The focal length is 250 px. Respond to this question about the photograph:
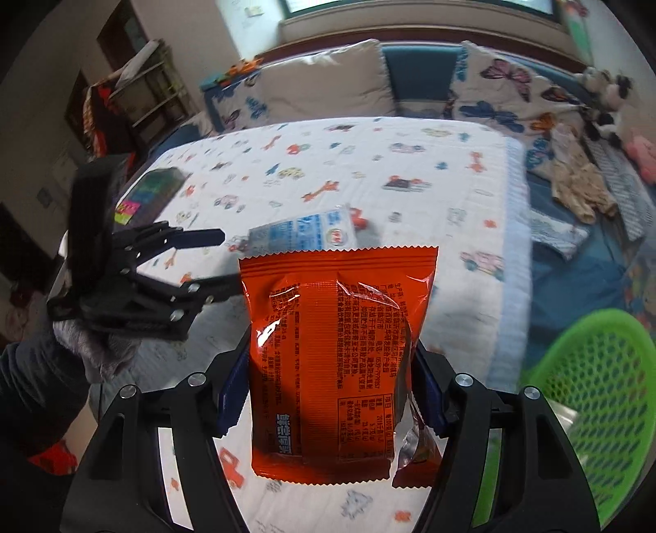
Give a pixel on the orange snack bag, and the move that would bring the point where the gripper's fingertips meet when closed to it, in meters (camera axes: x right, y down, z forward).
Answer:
[338, 361], offset (0.002, -0.001, -0.042)

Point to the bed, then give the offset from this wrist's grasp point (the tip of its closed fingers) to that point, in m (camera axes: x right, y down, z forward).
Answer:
[472,172], offset (0.187, -0.158, 0.152)

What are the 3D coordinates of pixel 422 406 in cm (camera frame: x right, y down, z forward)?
(3.5, 5.3, 8.0)

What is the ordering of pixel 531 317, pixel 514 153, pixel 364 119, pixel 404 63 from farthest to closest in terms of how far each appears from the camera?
pixel 404 63 → pixel 364 119 → pixel 514 153 → pixel 531 317

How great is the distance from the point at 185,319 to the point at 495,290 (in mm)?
243

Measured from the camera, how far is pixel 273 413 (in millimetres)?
82

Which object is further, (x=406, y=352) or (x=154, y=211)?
(x=154, y=211)

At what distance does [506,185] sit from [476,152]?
0.081 meters

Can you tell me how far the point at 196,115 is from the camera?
1475mm

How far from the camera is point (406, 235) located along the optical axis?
253 mm

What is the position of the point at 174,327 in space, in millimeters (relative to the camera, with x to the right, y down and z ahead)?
(-92, 37, 126)

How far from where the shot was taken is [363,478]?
0.070 m

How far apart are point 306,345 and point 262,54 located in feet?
6.035

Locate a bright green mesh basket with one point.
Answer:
(591, 394)

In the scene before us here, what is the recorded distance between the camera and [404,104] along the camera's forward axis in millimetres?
930

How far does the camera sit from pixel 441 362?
0.086 m

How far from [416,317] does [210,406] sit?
8.2 centimetres

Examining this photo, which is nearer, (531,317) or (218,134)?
(531,317)

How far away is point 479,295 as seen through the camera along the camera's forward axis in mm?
196

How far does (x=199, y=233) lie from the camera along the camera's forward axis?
226 millimetres
